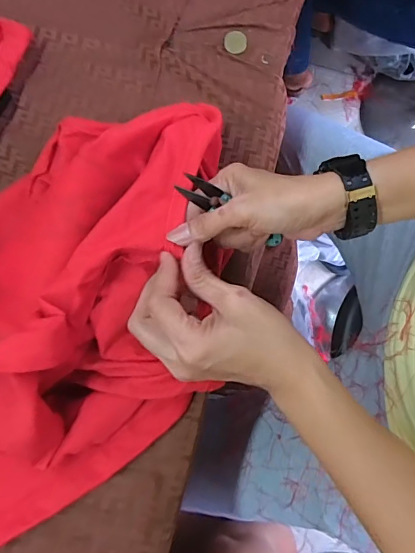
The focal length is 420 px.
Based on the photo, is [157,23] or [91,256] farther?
[157,23]

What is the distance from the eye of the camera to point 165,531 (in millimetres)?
394

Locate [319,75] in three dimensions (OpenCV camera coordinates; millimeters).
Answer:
(324, -589, 1089)

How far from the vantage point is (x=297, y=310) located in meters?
1.00

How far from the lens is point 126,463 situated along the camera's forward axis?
400mm

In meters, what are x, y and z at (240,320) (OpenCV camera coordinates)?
(0.028, 0.027, 0.310)

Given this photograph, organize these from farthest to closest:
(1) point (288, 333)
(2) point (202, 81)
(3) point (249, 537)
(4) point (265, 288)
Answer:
(4) point (265, 288), (3) point (249, 537), (2) point (202, 81), (1) point (288, 333)

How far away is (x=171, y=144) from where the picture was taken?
361mm

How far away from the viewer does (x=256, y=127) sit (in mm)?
448

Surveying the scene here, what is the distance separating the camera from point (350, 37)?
941 millimetres

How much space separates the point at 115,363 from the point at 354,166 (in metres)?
0.25

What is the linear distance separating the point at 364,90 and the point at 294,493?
3.326 ft

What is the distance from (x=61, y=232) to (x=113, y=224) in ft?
0.15

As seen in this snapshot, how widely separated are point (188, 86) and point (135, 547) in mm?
437

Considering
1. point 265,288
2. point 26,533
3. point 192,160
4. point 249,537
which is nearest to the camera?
point 192,160

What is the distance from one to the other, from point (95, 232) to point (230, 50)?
28.4 cm

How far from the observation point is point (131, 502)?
40.0 cm

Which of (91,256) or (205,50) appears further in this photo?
(205,50)

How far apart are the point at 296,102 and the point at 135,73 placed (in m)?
0.74

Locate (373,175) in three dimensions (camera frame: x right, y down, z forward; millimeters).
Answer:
(135, -83, 307)

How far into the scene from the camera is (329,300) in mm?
1127

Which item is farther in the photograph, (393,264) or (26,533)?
(393,264)

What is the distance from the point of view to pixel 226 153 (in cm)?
45.0
